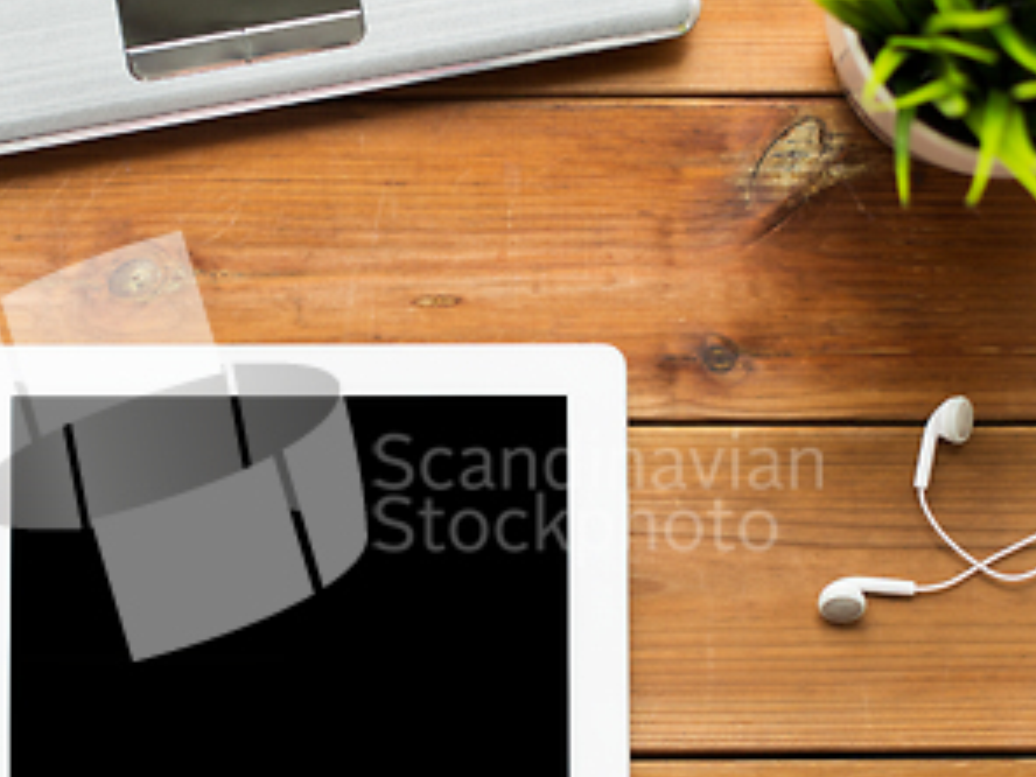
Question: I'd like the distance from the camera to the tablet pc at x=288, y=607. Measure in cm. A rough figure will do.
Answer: Approx. 58 centimeters

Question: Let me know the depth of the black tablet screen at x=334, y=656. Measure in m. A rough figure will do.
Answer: Approx. 0.58 meters

